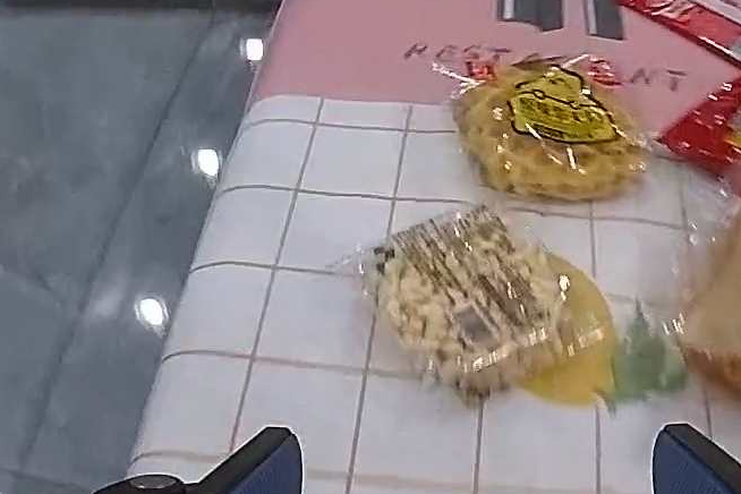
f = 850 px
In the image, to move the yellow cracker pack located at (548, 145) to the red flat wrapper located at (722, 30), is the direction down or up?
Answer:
up
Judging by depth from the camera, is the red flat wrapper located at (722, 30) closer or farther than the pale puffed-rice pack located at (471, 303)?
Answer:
farther
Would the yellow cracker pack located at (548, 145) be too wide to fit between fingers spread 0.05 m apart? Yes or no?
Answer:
Yes.
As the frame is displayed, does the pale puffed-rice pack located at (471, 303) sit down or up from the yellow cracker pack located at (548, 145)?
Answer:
down
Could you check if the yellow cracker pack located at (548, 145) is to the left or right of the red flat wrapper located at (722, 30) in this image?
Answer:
left
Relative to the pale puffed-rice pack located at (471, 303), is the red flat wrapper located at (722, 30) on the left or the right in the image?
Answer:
right
